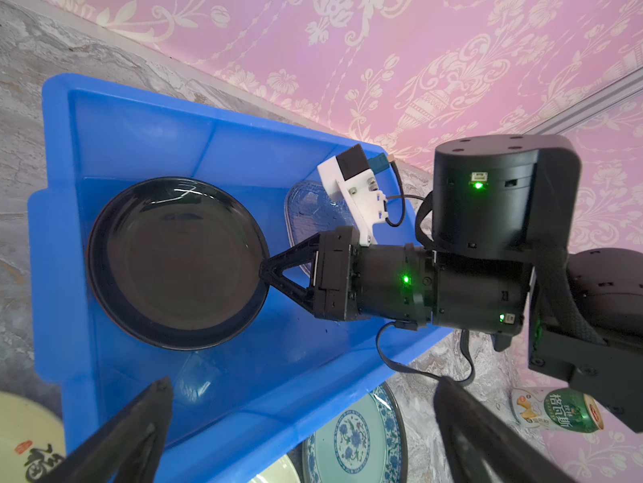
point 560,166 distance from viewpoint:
14.3 cm
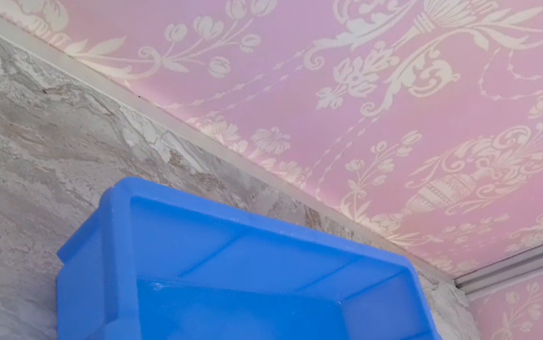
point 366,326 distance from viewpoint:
49.2 cm
